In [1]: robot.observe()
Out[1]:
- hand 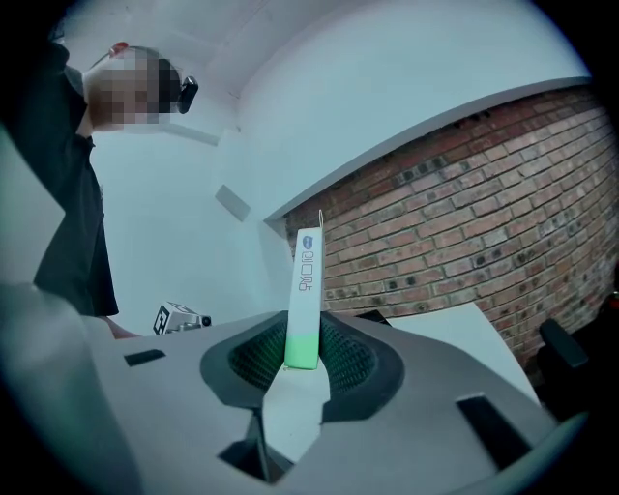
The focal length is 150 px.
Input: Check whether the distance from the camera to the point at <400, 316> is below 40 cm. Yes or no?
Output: no
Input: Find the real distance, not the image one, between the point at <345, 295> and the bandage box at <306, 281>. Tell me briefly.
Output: Somewhere around 66.1 cm.
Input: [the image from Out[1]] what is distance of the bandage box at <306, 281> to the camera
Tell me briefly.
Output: Roughly 11.0 cm from the viewpoint.
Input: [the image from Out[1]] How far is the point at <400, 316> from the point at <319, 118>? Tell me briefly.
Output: That's roughly 99.7 cm.
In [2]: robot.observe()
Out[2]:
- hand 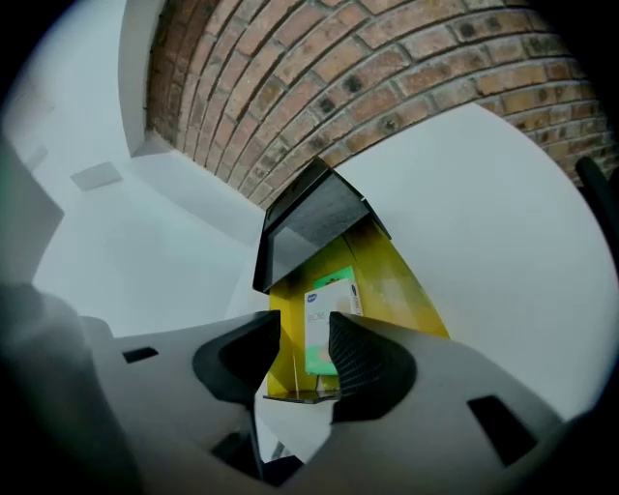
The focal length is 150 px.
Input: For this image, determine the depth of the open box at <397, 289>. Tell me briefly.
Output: Looks like 13.8 cm.
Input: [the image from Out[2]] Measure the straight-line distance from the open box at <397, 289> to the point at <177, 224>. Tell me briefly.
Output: The distance is about 68.1 cm.
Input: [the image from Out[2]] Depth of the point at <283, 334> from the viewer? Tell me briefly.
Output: 19.6 cm from the camera.
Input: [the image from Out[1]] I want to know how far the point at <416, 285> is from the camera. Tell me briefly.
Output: Roughly 50.1 cm.
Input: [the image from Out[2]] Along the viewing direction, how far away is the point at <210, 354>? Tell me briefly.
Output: It's about 3.9 cm away.
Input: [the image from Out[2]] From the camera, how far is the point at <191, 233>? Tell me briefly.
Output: The point at <191, 233> sits about 48.2 cm away.
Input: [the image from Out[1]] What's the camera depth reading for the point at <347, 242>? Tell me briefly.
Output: The depth is 69.2 cm.
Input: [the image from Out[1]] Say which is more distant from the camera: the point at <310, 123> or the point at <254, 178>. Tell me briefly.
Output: The point at <254, 178>, by depth.
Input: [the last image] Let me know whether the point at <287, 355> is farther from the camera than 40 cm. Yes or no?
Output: no
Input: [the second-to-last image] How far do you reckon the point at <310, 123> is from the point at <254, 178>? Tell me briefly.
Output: I'd say 48.7 cm.
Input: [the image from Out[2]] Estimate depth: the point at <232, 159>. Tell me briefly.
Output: Somewhere near 46.2 cm.
